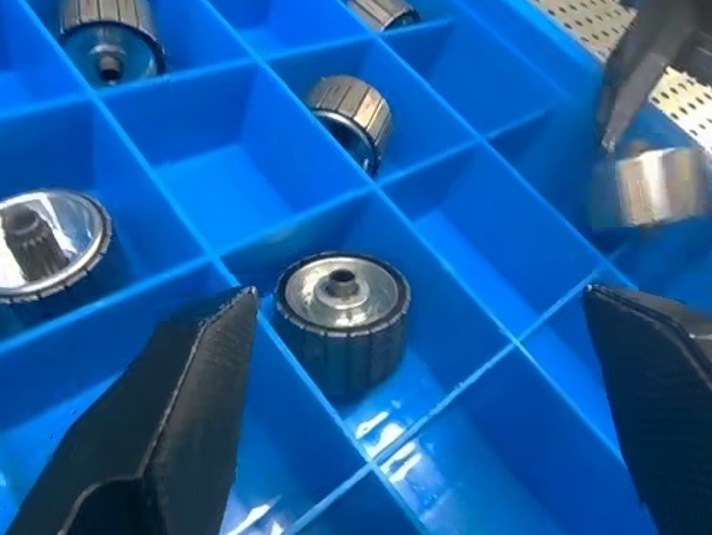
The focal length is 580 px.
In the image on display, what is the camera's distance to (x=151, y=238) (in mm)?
153

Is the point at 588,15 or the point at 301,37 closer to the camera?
the point at 301,37

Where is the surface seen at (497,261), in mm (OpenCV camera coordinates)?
(50, -2, 203)

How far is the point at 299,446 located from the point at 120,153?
88 mm

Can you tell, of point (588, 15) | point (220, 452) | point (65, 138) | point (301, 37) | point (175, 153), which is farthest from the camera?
point (588, 15)

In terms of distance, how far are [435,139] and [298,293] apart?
0.085m

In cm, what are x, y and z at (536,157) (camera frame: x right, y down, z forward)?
(7.2, -4.4, 22.8)

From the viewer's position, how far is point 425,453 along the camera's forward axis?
0.159m

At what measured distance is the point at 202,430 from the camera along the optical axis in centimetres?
7.5

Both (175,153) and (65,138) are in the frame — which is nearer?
(65,138)

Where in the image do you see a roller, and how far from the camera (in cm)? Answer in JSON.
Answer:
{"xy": [339, 310], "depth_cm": 14.9}

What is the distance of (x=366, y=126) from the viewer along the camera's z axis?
0.604 feet

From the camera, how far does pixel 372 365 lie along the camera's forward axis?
15.3 cm

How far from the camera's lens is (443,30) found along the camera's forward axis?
0.761 ft

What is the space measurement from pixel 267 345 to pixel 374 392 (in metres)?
0.046

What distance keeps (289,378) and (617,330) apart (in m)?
0.069

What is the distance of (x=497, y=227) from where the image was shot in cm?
19.9

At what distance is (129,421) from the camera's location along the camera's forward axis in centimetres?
6.5
